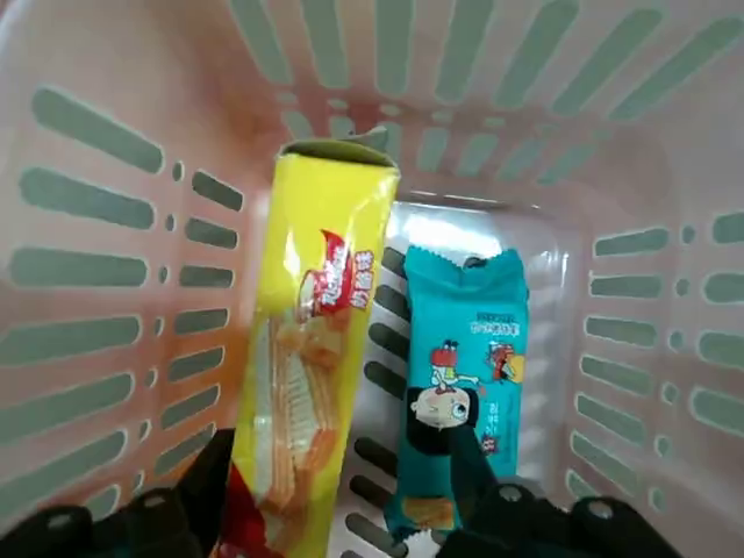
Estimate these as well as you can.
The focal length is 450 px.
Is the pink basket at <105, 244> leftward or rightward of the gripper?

left

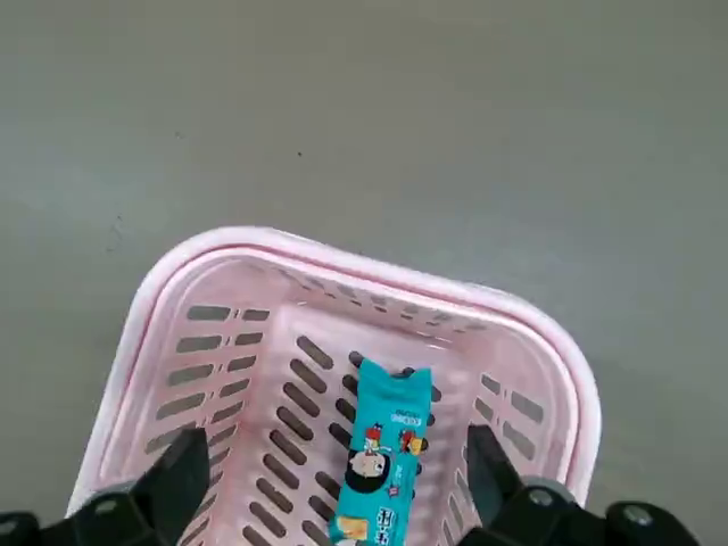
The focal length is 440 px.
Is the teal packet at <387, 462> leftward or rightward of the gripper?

right

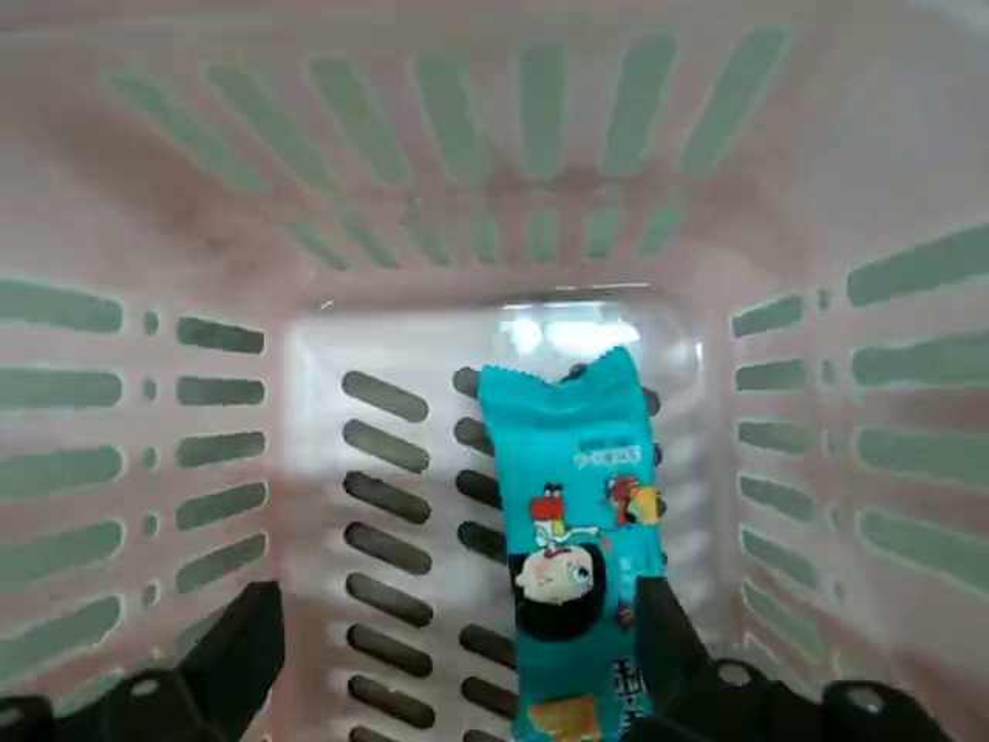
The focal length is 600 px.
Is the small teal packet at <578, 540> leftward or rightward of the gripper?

right

